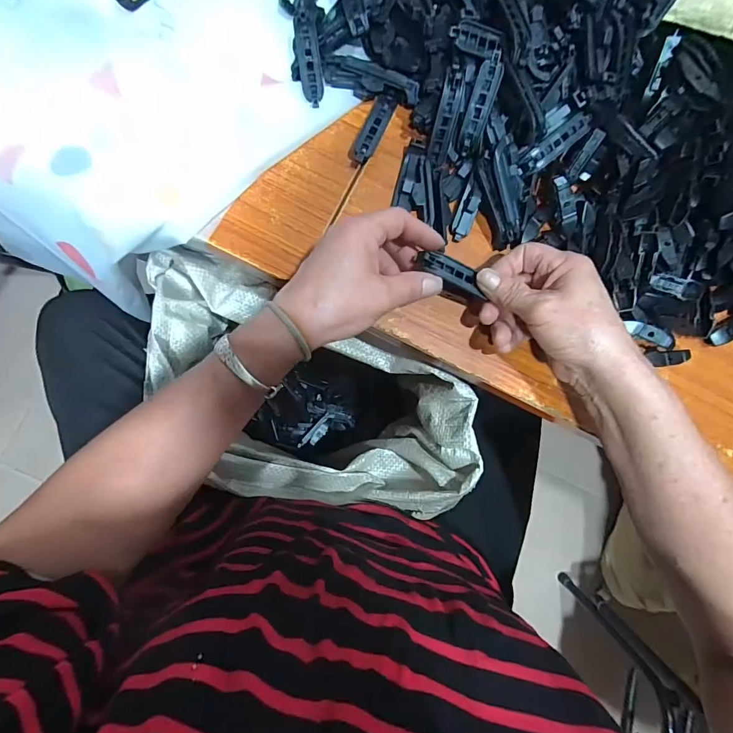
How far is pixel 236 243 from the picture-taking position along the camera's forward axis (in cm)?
33.2

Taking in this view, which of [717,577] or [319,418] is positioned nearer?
[717,577]

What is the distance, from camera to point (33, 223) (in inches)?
13.40

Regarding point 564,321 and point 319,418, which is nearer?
point 564,321

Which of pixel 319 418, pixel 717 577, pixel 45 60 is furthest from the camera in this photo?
pixel 319 418

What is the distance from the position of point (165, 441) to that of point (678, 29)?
0.52 meters

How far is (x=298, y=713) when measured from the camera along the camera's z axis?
0.17m

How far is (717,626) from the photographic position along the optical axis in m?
0.25

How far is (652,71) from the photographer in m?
0.34

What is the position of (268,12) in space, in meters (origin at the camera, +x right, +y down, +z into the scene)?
(-0.087, -0.315, 0.342)

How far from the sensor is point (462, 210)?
1.122ft

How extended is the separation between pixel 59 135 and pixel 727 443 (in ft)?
2.11

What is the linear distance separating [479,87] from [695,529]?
35.9cm

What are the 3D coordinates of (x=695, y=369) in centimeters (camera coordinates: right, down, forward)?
(30.9, 0.3, 35.9)

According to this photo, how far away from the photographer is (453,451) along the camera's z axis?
383 millimetres

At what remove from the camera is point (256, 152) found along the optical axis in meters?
0.34

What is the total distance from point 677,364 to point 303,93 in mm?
421

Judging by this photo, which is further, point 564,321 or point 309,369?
point 309,369

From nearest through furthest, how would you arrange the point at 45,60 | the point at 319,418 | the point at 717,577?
the point at 717,577
the point at 45,60
the point at 319,418

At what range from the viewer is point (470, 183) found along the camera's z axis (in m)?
0.34

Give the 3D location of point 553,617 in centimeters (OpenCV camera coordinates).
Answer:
(43.8, 58.6, 89.5)

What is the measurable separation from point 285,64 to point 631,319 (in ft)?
1.28

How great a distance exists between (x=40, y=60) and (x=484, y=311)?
404 millimetres
